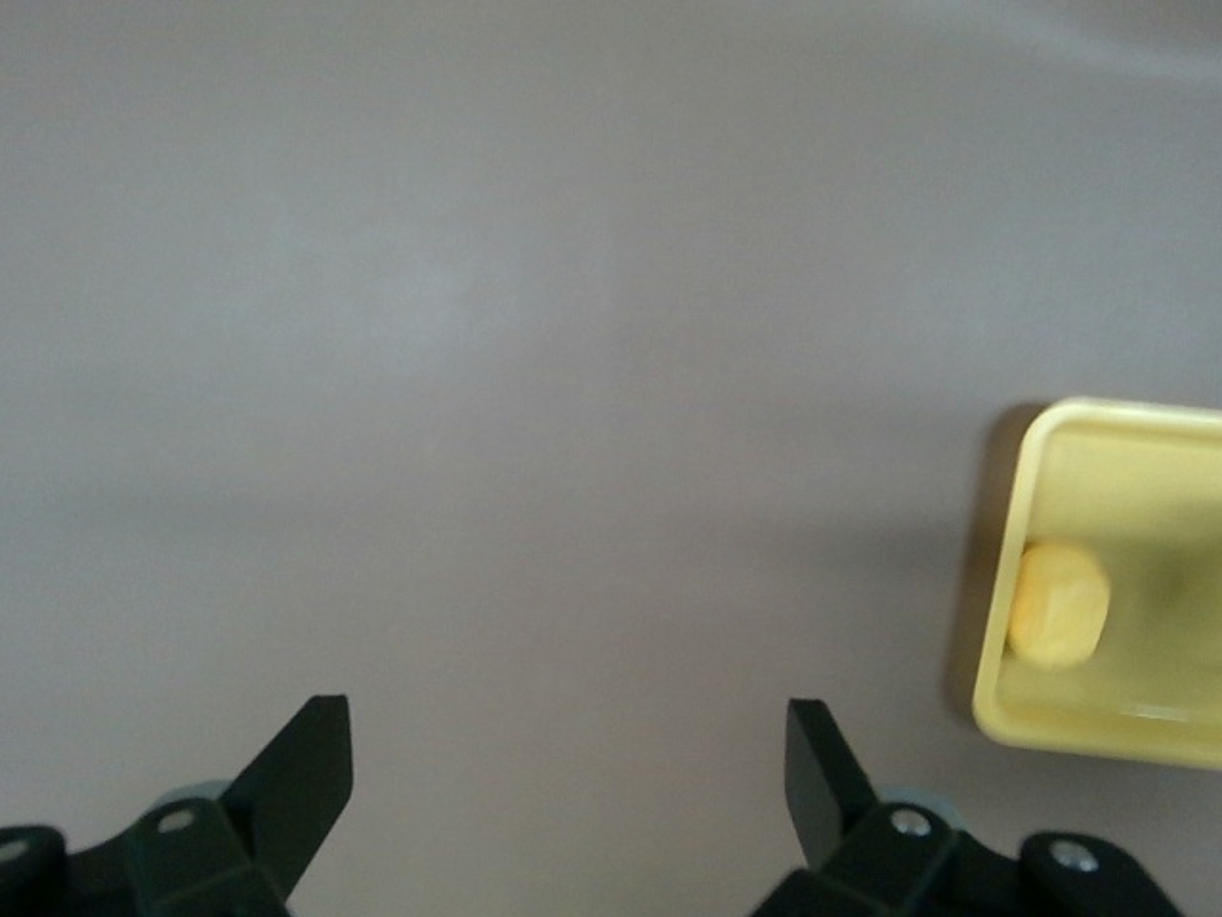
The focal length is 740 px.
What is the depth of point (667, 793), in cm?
61.3
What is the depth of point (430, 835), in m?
0.638
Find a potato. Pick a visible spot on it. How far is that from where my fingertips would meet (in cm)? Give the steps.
Where the fingertips would meet: pixel (570, 746), depth ~ 16.4 cm
Potato: pixel (1060, 602), depth ~ 52.2 cm
Ahead = object depth - fingertip depth = 52.2 - 16.4 = 35.8 cm
Right of the fingertips ~ 32.6 cm
Down from the fingertips ~ 3.5 cm
Straight-line distance = sqrt(ahead**2 + right**2 + down**2) = sqrt(35.8**2 + 32.6**2 + 3.5**2) = 48.5 cm
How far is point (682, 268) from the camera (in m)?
0.551
